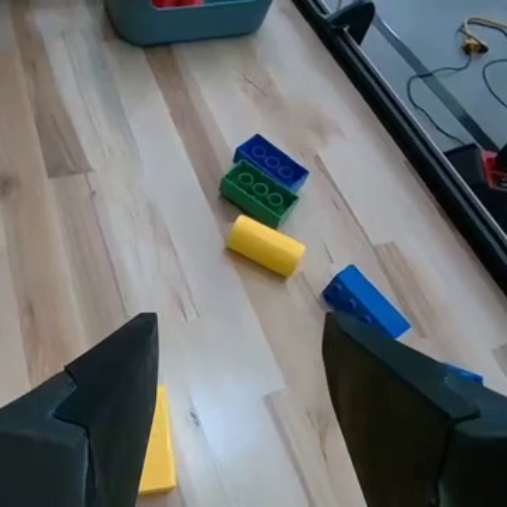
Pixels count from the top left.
To pass between the yellow block located at <158, 472> and the green brick located at <252, 190> without going around either, which side of the green brick located at <252, 190> should the fingers skim past, right or left?
A: right
B: left
Answer:
B: left
A robot reported the blue block located at <255, 149> as the more distant object compared with the yellow block located at <158, 472>. Was that report accurate?
A: no
B: yes
Answer:
B: yes
If you crop this photo from the top edge downward, is the yellow block located at <158, 472> the last of the two to be cut away, compared with the yellow cylinder located at <262, 244>?
A: no
B: yes
Answer:
B: yes
If the yellow block located at <158, 472> and the green brick located at <252, 190> were both pushed leftward across the camera's view, which of the yellow block located at <158, 472> or the green brick located at <252, 190> would be in the lead?
A: the green brick
B: the yellow block
Answer:
B: the yellow block
